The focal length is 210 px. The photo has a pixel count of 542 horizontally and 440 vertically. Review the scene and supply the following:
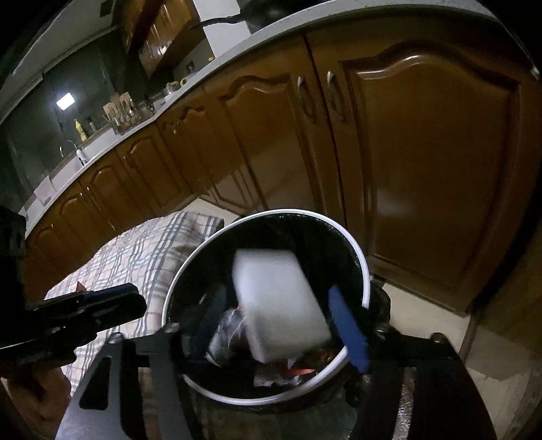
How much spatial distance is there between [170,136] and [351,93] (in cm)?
118.6

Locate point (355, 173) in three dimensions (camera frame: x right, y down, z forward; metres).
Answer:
(0.182, -0.137, 0.439)

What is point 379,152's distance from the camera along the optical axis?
14.14 inches

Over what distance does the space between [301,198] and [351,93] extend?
0.38m

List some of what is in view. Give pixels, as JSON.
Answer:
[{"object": "white block", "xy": [278, 305]}]

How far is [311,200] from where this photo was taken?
62.3cm

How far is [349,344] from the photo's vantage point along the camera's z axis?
0.08 metres

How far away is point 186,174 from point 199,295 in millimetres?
1368

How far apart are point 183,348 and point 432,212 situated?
467mm

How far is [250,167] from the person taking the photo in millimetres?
734

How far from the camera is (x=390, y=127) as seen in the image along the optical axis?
0.30m

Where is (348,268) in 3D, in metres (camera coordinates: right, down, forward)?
(0.067, 0.032, 0.182)

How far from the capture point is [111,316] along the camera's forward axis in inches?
3.58

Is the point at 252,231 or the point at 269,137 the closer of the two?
the point at 252,231

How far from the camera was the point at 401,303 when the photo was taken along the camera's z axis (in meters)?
0.55

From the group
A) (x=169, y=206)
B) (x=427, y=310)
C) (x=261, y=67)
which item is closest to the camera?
(x=261, y=67)

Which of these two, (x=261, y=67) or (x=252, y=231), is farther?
(x=261, y=67)

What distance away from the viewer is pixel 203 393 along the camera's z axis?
11.2 centimetres
